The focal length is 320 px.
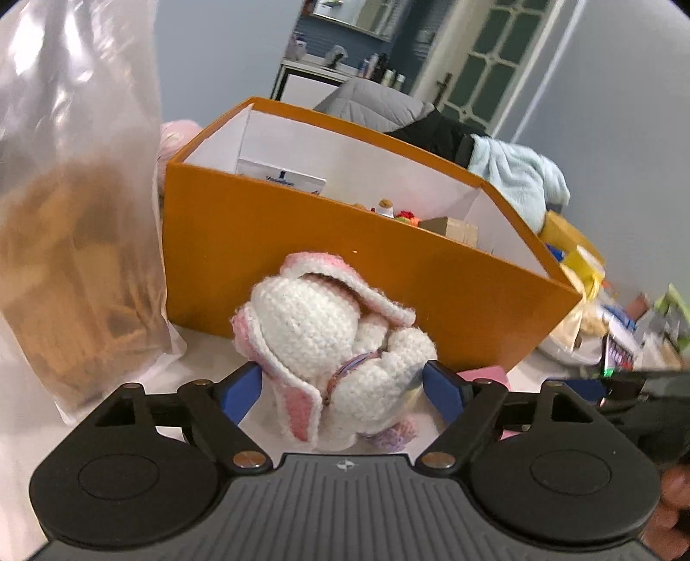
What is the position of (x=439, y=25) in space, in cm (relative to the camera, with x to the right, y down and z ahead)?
(56.3, -159.0, 139.5)

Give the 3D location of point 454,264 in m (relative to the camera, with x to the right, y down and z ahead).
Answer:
(0.062, -0.014, 0.175)

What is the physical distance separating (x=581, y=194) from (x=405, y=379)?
1.057 metres

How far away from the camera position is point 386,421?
0.502 ft

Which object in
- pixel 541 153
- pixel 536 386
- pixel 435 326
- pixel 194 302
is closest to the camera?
pixel 194 302

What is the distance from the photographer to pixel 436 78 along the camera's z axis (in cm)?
155.0

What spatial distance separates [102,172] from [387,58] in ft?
7.963

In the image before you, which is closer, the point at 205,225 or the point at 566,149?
the point at 205,225

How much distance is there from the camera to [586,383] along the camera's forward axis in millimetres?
185

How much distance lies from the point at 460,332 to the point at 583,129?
1.074m

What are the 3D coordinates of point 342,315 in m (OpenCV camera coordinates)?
(-0.001, 0.012, 0.150)

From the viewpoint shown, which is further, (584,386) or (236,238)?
(584,386)

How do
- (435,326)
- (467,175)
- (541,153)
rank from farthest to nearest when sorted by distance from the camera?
(541,153), (467,175), (435,326)

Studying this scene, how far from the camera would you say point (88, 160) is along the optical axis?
76 mm

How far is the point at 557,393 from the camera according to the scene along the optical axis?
0.078 metres

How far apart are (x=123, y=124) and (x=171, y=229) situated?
0.076m

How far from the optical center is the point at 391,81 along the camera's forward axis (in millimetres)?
1758

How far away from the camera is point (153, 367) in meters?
0.169

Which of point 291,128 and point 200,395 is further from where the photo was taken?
point 291,128

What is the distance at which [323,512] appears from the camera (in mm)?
46

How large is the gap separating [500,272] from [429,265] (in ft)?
0.158

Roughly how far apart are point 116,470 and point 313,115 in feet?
1.106

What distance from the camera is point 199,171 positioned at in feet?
0.429
